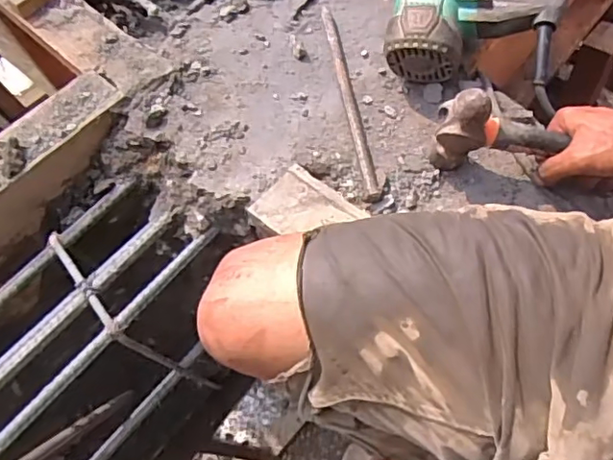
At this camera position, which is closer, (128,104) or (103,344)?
(103,344)

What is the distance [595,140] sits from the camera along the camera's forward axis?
466mm

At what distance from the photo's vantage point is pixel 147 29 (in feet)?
2.52

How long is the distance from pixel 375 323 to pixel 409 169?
21.0cm

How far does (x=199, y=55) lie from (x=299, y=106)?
0.465 ft

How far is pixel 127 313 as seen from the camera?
580 mm

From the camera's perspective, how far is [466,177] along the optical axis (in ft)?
1.85

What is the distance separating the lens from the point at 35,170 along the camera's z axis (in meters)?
0.62

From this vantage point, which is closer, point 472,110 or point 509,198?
point 472,110

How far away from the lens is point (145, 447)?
818 mm

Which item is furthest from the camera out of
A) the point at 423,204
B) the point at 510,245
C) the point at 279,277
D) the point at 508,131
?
the point at 423,204

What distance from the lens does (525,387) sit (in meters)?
0.37

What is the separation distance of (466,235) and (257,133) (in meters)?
0.28

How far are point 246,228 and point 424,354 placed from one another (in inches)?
10.29

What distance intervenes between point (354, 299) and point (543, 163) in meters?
0.23

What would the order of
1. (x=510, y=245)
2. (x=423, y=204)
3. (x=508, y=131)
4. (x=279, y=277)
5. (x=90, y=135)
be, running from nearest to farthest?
1. (x=510, y=245)
2. (x=279, y=277)
3. (x=508, y=131)
4. (x=423, y=204)
5. (x=90, y=135)

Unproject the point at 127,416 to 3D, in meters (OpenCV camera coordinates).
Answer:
(-0.207, 0.215, 0.731)

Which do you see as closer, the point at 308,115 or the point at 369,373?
the point at 369,373

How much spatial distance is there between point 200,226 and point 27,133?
0.21 meters

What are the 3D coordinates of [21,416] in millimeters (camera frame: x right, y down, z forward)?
(-246, 159, 552)

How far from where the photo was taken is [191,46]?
0.67 m

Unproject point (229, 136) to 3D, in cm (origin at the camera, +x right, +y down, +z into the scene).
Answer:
(-8.1, -10.0, 60.9)

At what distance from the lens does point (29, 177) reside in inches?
24.24
